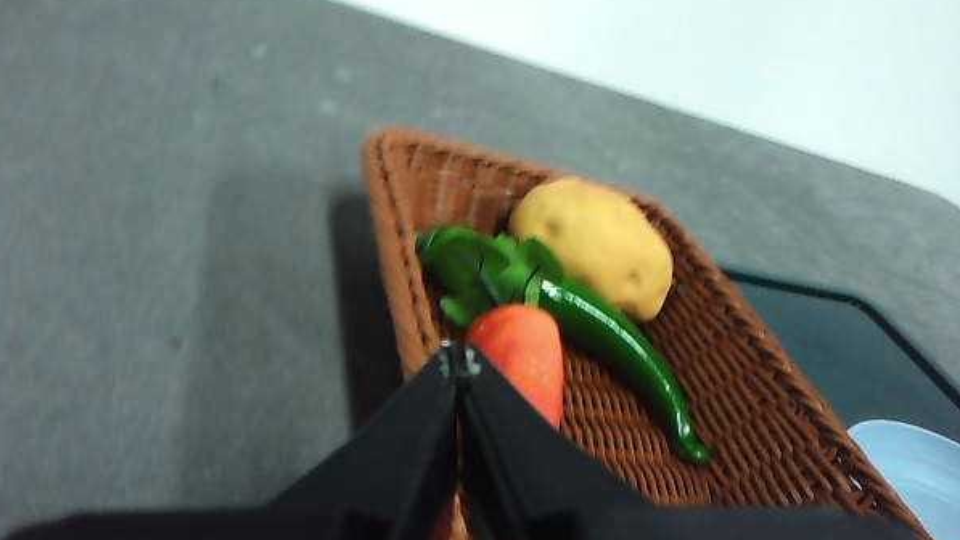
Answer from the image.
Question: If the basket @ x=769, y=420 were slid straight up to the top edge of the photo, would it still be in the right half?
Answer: Yes.

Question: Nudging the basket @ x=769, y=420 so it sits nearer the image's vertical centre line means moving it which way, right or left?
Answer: Left.

